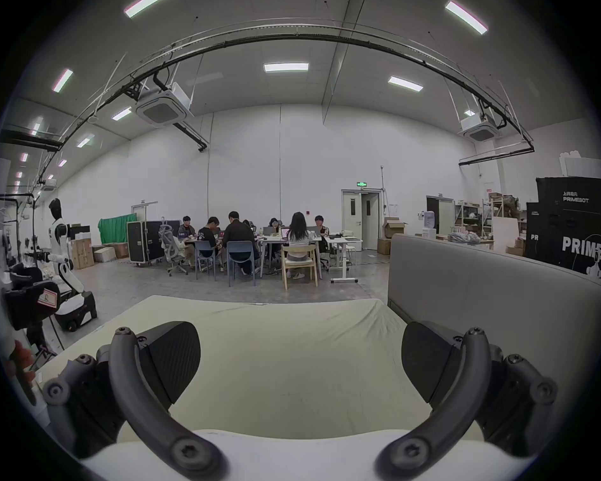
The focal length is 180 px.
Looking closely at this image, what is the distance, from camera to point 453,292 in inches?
22.77

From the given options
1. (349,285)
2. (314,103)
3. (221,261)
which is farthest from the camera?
(314,103)

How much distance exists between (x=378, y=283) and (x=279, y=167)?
15.545ft

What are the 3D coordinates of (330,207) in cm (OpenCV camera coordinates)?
(101.9, -112.5, 599.4)

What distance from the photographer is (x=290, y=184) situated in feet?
19.183

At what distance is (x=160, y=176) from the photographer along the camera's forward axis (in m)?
5.535

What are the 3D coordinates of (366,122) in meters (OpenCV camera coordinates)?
(2.528, -4.522, 5.671)

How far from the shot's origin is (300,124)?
5.616 m

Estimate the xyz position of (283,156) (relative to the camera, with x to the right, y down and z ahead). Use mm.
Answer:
(-593, -2851, 5726)

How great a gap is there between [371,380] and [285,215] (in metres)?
5.641

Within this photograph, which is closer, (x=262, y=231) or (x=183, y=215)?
(x=262, y=231)

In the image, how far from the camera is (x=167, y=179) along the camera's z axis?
5.576m

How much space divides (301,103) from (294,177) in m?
3.018

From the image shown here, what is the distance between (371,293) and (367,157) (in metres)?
5.199

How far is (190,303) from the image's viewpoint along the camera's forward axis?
4.018 feet

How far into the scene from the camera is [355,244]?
642.5 cm

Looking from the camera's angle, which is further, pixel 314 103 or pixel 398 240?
pixel 314 103

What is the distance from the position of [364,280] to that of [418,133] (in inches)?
275.34

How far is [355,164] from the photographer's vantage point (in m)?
5.864

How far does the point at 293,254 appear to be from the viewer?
9.652ft

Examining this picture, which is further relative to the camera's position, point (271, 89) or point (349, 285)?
point (271, 89)

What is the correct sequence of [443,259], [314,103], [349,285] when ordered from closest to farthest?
[443,259], [349,285], [314,103]

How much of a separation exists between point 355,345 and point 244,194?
586.3 cm
